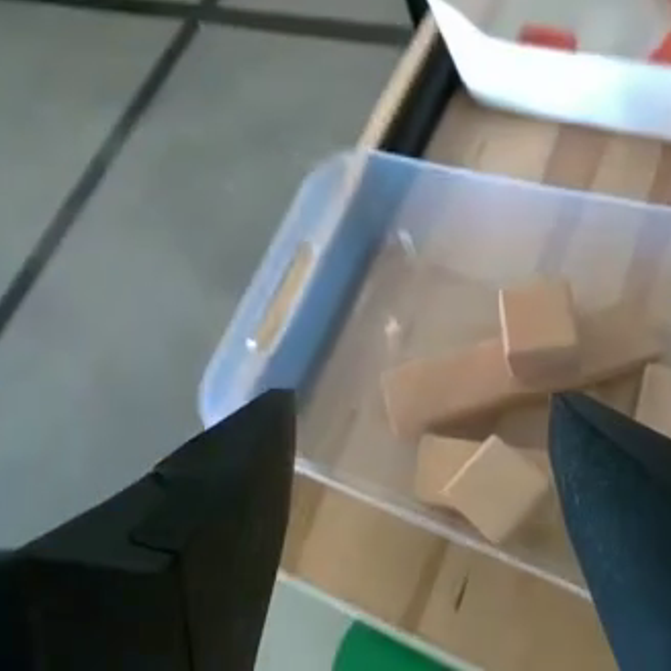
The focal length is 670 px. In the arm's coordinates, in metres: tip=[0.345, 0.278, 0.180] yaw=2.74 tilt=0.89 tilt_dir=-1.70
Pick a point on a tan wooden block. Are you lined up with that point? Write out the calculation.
Tan wooden block: at (498, 489)
Going straight down, the gripper lands at: (549, 565)
Error right in the picture ≈ -0.012 m
Error up in the picture ≈ 0.023 m
Picture right, in the arm's axes = (cos(yaw), sin(yaw)) = (cos(2.74), sin(2.74)) = (-0.920, 0.391)
Picture up, in the arm's axes = (-sin(yaw), cos(yaw)) = (-0.391, -0.920)
Move = error right × picture right + error up × picture up = -0.012 × (-0.920, 0.391) + 0.023 × (-0.391, -0.920) = (0.002, -0.026) m
New position = tip + move = (0.345, 0.278) + (0.002, -0.026) = (0.347, 0.252) m
Length of the move = √(0.002² + (-0.026)²) = 0.026 m
Lined up (within 0.02 m)? 0.026 ≥ 0.02, so no
